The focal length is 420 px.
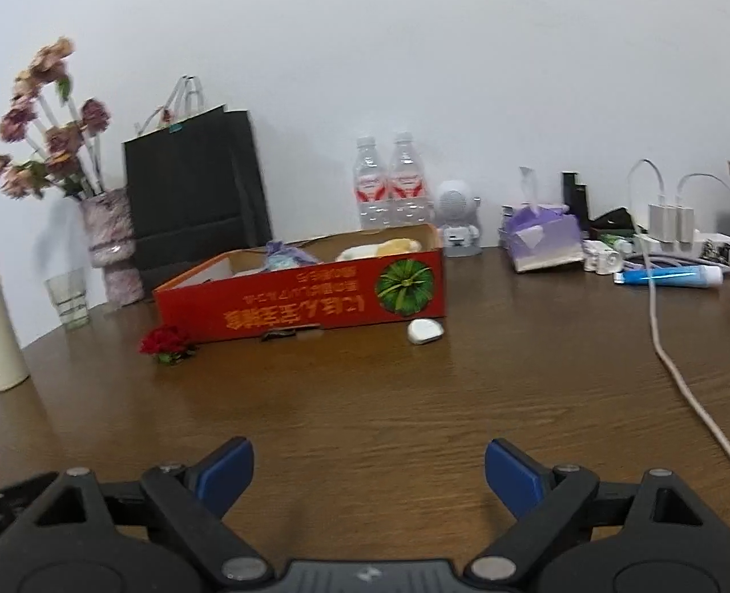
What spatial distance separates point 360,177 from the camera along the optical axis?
0.719 metres

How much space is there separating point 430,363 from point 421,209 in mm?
435

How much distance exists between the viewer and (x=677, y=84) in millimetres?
613

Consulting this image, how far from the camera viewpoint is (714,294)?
1.268 ft

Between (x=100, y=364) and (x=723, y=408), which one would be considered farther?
(x=100, y=364)

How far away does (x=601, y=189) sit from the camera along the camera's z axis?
71.0 cm

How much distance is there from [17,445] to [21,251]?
94.2 centimetres

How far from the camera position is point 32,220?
87.2cm

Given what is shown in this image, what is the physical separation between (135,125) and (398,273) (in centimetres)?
73.6

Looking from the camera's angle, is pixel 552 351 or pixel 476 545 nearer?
pixel 476 545

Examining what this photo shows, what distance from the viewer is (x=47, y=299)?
3.075 ft

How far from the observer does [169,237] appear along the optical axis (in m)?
0.720

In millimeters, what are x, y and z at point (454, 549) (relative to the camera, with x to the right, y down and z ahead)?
(38, 107, 155)

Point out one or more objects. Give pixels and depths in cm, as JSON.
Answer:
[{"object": "tissue pack", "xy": [540, 238], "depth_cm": 52.6}, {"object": "blue tube", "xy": [667, 277], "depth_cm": 42.7}, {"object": "small red flower", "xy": [166, 343], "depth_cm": 41.0}, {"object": "purple pouch", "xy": [287, 255], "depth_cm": 52.3}, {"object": "red cardboard box", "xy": [301, 306], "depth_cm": 43.6}, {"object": "white earbud case", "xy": [426, 330], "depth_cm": 37.2}]

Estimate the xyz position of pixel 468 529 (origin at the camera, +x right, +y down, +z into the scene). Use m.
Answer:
(0.046, 0.103, 0.164)

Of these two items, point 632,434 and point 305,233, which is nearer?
point 632,434

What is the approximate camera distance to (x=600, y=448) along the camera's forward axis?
197mm

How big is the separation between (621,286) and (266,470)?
45.2cm
